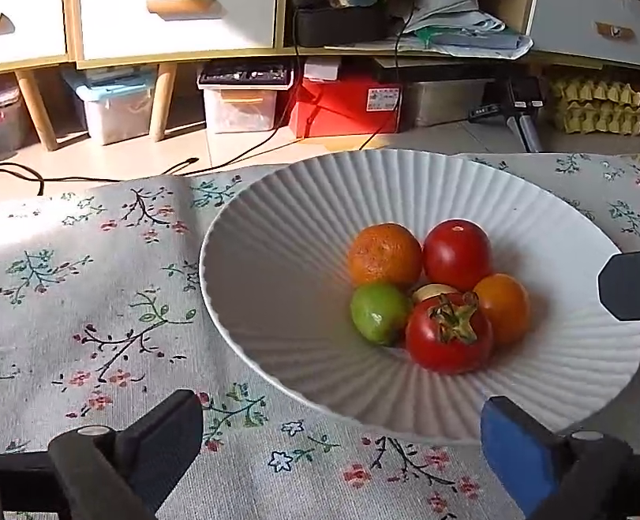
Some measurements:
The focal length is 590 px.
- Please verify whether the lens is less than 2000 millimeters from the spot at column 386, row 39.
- yes
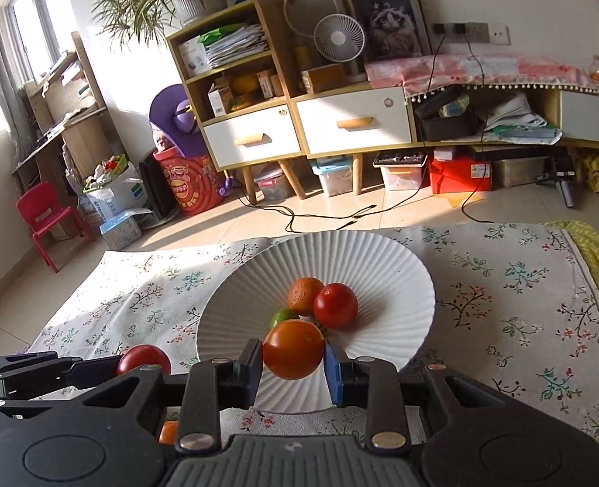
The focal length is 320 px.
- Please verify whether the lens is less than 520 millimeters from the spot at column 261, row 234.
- no
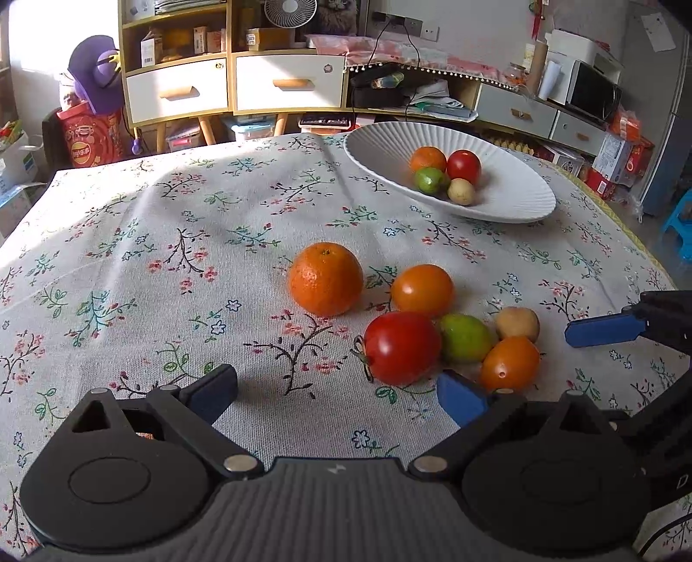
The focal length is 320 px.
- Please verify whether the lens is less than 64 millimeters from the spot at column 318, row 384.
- no
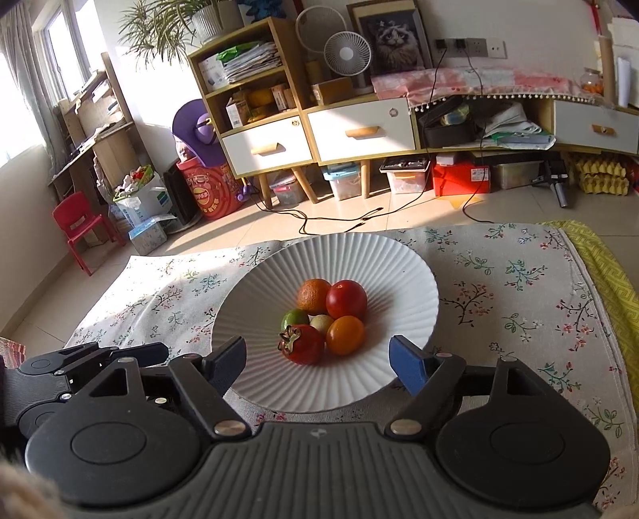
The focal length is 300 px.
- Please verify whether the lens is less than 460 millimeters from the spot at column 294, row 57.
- no
